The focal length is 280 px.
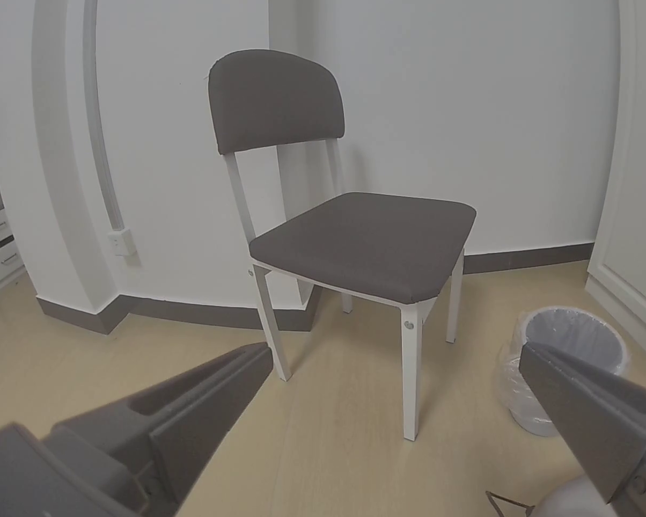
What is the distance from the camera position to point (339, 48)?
0.745m

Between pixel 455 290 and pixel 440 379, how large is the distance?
249 mm

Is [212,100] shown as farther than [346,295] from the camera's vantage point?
No

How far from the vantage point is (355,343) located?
86.7 cm

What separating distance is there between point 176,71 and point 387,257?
717 mm

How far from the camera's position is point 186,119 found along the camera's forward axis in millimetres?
675

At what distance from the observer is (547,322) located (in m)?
0.497

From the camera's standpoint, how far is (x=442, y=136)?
82.2cm

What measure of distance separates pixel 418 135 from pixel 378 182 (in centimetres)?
22.2

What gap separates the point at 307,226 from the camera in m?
0.572

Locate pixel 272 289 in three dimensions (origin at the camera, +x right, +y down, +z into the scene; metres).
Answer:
(-0.156, 0.095, 0.887)

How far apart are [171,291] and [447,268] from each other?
95.0 cm

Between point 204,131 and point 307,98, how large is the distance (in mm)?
298

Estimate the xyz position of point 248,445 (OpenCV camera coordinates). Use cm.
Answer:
(-19.2, 44.2, 61.6)

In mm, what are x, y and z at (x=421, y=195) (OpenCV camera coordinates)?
(352, -226, 941)

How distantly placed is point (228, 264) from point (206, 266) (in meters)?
0.087

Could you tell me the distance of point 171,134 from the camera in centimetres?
70.3

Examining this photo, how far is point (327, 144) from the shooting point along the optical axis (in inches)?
29.12

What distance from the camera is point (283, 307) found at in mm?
914

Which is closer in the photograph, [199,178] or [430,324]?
[199,178]

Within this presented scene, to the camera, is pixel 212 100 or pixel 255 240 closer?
pixel 212 100
